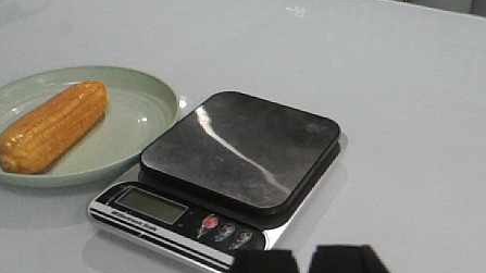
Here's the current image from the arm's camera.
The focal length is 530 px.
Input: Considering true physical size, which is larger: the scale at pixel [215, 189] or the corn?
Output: scale
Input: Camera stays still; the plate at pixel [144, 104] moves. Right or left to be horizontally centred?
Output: right
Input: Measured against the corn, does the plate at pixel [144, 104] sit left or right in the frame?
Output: right
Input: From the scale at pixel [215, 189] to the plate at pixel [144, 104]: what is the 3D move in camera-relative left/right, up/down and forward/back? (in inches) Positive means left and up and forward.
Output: (3.8, 3.0, 6.1)
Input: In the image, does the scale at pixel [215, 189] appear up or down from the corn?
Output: down
